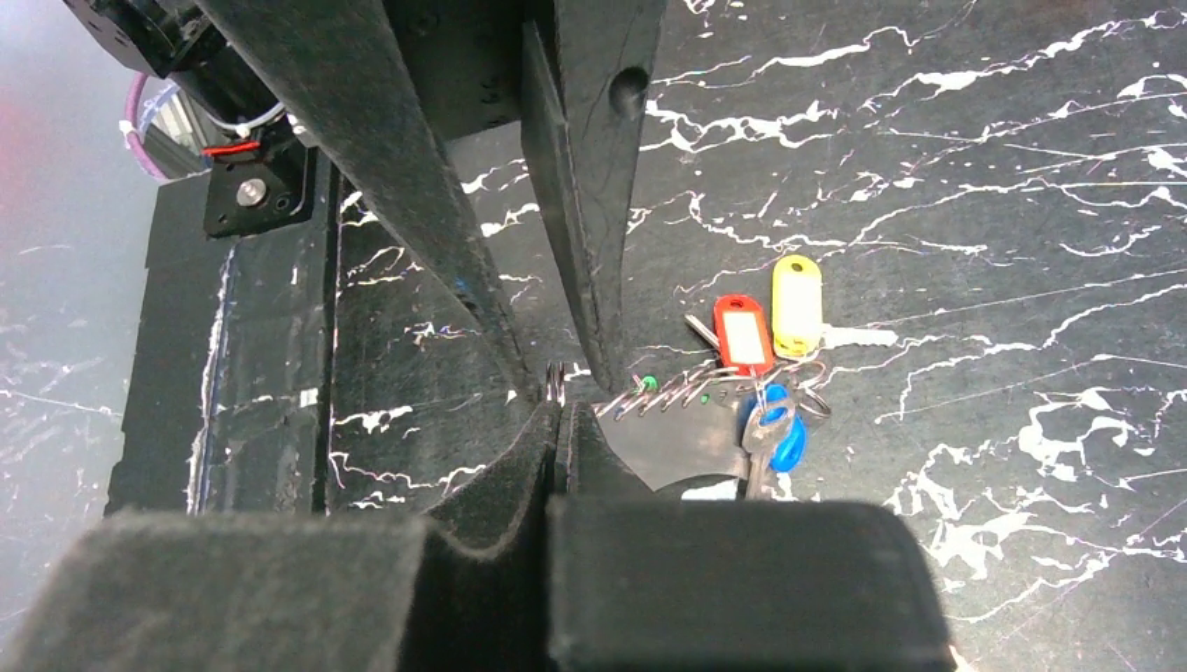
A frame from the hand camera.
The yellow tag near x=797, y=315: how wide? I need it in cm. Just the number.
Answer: 2.2
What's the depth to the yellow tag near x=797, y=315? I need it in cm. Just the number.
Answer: 27.2
